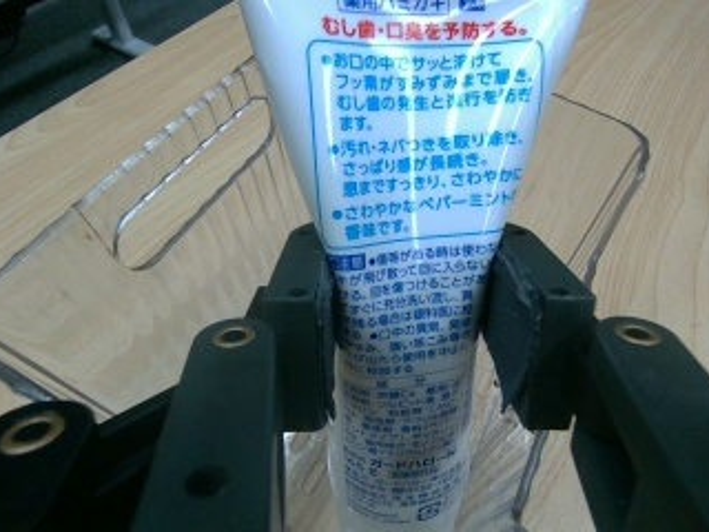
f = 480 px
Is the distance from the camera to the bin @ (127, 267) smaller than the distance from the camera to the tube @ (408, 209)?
nope
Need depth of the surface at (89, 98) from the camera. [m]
The depth is 0.307 metres.
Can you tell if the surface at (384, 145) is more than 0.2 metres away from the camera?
nope
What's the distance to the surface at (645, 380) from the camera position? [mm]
About 63 millimetres from the camera.
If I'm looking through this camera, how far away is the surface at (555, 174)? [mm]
The surface at (555, 174) sits about 248 millimetres away.
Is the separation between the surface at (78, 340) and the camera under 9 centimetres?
nope
